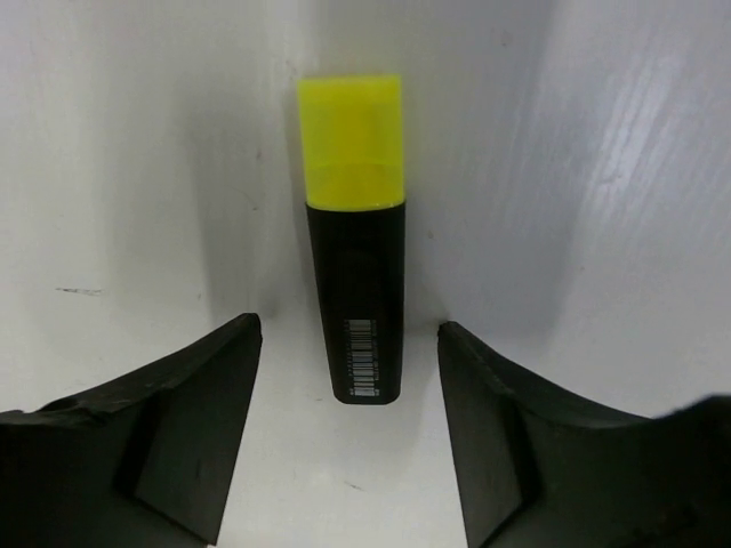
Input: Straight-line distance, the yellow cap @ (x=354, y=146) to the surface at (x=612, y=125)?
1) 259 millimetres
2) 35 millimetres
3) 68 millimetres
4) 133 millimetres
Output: 3) 68 millimetres
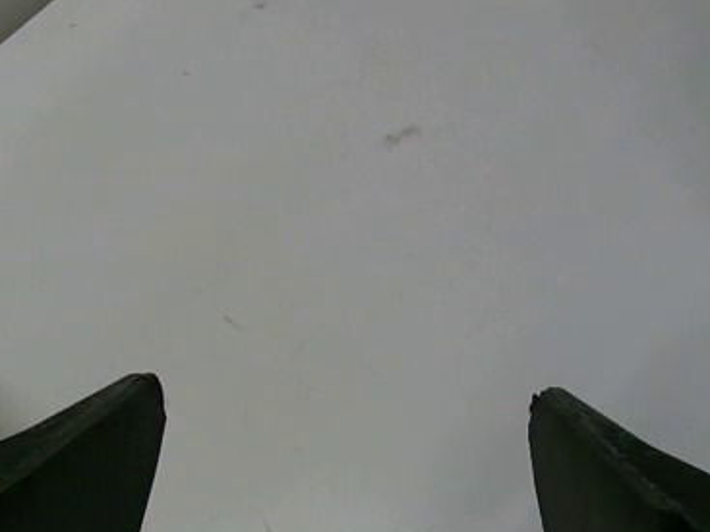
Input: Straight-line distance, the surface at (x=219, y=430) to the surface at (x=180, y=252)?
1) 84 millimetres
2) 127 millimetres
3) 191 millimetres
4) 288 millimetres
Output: 2) 127 millimetres
